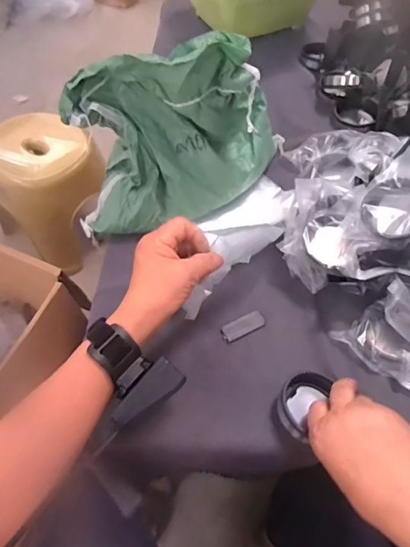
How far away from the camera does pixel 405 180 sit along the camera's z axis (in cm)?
46.8

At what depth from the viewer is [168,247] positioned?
0.419 m

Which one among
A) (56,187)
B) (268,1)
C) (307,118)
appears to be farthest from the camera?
(56,187)

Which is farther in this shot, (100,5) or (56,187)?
(100,5)

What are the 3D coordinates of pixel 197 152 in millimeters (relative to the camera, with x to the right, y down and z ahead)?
(-10, -148, 541)

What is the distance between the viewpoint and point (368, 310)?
483 mm

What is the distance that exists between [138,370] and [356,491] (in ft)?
0.661

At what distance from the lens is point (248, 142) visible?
572 millimetres

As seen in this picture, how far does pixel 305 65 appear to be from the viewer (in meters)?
0.800

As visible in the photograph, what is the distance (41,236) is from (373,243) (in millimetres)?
838

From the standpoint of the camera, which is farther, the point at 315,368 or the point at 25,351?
the point at 25,351

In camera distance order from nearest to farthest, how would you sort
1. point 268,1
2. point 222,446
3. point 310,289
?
1. point 222,446
2. point 310,289
3. point 268,1

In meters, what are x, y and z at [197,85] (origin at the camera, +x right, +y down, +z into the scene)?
(-0.008, -0.202, 0.476)

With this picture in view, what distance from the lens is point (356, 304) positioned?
0.499 meters

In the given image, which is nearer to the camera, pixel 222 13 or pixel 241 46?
pixel 241 46

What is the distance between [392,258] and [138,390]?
0.969ft

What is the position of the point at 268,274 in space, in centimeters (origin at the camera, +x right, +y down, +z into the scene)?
(7.8, 0.1, 53.9)

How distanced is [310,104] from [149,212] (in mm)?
371

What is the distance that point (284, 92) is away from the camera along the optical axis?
76.1 cm

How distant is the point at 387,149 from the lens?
542mm

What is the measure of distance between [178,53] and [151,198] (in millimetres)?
165

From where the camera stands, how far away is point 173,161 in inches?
21.37

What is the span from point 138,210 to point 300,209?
20.1 cm
